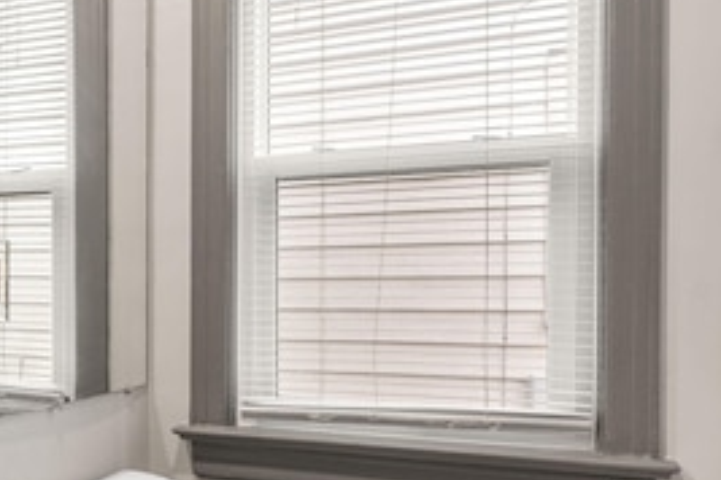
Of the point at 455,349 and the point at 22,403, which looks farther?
the point at 455,349

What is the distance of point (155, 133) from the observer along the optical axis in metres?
1.83

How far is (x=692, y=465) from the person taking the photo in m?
1.52

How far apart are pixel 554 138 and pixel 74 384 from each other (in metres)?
1.08

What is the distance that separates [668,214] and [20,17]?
1.26 meters

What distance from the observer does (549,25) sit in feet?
5.56

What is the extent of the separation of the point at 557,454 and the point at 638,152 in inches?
23.0

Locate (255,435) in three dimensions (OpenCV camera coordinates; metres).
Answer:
(-0.24, 0.44, 1.66)

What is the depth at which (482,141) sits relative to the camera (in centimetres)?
170

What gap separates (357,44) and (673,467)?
1.06 m

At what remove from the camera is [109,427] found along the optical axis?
1.62 metres

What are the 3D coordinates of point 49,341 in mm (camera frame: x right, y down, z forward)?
(-621, 198, 1436)

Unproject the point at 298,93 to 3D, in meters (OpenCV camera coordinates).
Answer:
(-0.15, -0.32, 1.79)

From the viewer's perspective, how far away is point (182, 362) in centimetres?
176

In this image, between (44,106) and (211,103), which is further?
(211,103)

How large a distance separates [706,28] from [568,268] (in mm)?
474

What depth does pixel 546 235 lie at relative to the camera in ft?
5.43

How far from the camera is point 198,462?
1.71m

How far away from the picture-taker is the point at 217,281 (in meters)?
1.74

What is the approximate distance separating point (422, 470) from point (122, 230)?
0.84 metres
